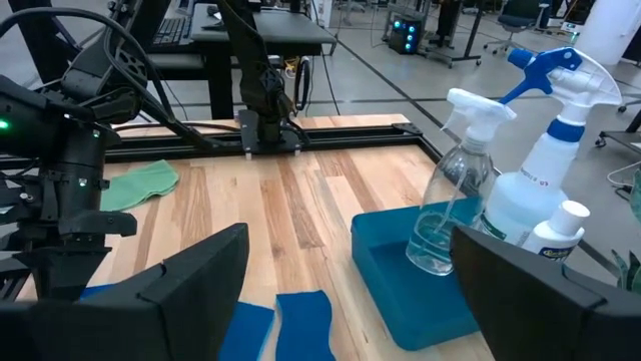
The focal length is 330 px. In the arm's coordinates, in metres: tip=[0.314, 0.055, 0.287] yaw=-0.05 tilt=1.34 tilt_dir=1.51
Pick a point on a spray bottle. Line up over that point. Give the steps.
Spray bottle: pixel (562, 70)
Going straight down, the gripper lands: below the image
Gap right in the image ≈ 0.234 m
Gap up in the image ≈ 0.256 m
Image right, in the arm's axes = (cos(yaw), sin(yaw)) = (cos(-0.05), sin(-0.05)) = (0.999, -0.050)
Image up, in the arm's axes = (-sin(yaw), cos(yaw)) = (0.050, 0.999)
Move = gap right × image right + gap up × image up = 0.234 × (0.999, -0.050) + 0.256 × (0.050, 0.999) = (0.247, 0.244) m
Target = tip + move = (0.314, 0.055) + (0.247, 0.244) = (0.561, 0.299) m
Length of the move = √(0.247² + 0.244²) = 0.347 m
Lined up to begin with (within 0.02 m)? 0.347 ≥ 0.02, so no
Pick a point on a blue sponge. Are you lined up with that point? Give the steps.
Blue sponge: pixel (305, 307)
Going straight down, the gripper lands: below the image
Gap right in the image ≈ -0.012 m
Gap up in the image ≈ 0.176 m
Image right, in the arm's axes = (cos(yaw), sin(yaw)) = (cos(-0.05), sin(-0.05)) = (0.999, -0.050)
Image up, in the arm's axes = (-sin(yaw), cos(yaw)) = (0.050, 0.999)
Move = gap right × image right + gap up × image up = -0.012 × (0.999, -0.050) + 0.176 × (0.050, 0.999) = (-0.003, 0.176) m
Target = tip + move = (0.314, 0.055) + (-0.003, 0.176) = (0.311, 0.231) m
Length of the move = √((-0.003)² + 0.176²) = 0.176 m
Lined up (within 0.02 m)? 0.176 ≥ 0.02, so no
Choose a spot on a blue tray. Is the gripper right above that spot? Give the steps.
Blue tray: pixel (419, 300)
Going straight down, the gripper lands: below the image
Gap right in the image ≈ 0.143 m
Gap up in the image ≈ 0.201 m
Image right, in the arm's axes = (cos(yaw), sin(yaw)) = (cos(-0.05), sin(-0.05)) = (0.999, -0.050)
Image up, in the arm's axes = (-sin(yaw), cos(yaw)) = (0.050, 0.999)
Move = gap right × image right + gap up × image up = 0.143 × (0.999, -0.050) + 0.201 × (0.050, 0.999) = (0.153, 0.194) m
Target = tip + move = (0.314, 0.055) + (0.153, 0.194) = (0.467, 0.249) m
Length of the move = √(0.153² + 0.194²) = 0.247 m
Lined up (within 0.02 m)? 0.247 ≥ 0.02, so no
